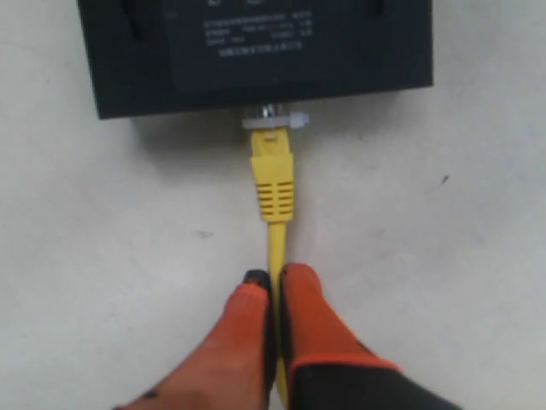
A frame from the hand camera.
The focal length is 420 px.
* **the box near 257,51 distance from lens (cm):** 10.3
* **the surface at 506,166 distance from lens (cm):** 14.0
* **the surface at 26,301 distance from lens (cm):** 14.8
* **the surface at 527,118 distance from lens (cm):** 13.7
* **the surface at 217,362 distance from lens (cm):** 7.3
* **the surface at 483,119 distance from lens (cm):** 13.7
